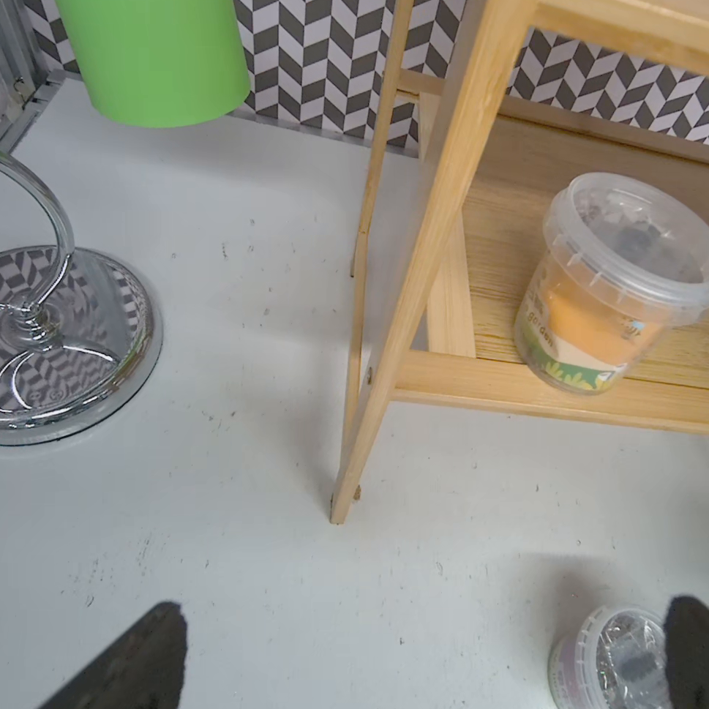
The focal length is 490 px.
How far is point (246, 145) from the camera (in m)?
0.513
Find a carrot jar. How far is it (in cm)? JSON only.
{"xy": [634, 267], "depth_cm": 16.7}
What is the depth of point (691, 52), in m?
0.103
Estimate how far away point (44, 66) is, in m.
0.513
